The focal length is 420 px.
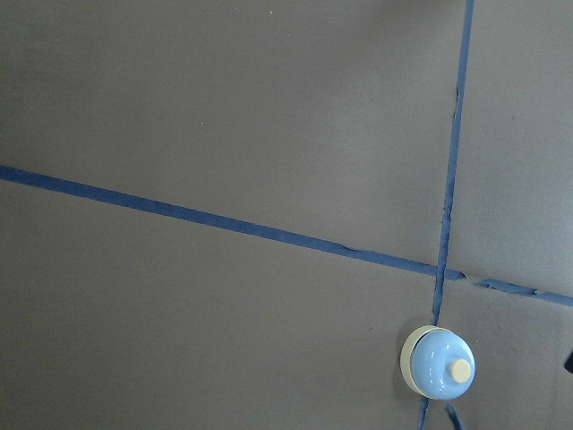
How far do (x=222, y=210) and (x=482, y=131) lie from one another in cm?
29.5

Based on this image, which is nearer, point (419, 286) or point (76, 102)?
point (76, 102)

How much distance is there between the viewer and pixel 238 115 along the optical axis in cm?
36.2

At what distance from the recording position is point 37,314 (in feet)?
0.975

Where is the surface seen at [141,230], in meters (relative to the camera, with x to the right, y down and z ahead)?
(-0.114, 0.010, 0.326)

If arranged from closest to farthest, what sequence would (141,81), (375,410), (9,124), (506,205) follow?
1. (9,124)
2. (141,81)
3. (375,410)
4. (506,205)

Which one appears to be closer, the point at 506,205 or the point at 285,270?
the point at 285,270

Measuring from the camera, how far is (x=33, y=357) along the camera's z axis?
11.55 inches

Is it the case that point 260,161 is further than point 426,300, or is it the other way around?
point 426,300

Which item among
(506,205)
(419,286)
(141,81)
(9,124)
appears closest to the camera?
(9,124)

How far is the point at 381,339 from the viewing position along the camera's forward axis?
0.383m

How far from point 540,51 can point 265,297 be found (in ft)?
1.428

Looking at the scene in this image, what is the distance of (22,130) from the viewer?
307mm

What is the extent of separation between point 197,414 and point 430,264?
0.821 ft

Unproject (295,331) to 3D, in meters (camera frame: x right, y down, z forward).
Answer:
(0.007, 0.097, 0.357)

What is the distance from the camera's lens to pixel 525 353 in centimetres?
43.4

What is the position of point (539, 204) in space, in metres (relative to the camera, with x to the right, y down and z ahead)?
(0.281, -0.014, 0.463)

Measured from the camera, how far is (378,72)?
0.413 m

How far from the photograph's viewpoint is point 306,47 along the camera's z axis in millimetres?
391

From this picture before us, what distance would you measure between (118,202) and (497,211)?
37.3 cm

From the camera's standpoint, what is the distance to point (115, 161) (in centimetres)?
32.6

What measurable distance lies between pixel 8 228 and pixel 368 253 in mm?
291

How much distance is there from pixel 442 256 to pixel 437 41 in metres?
0.227
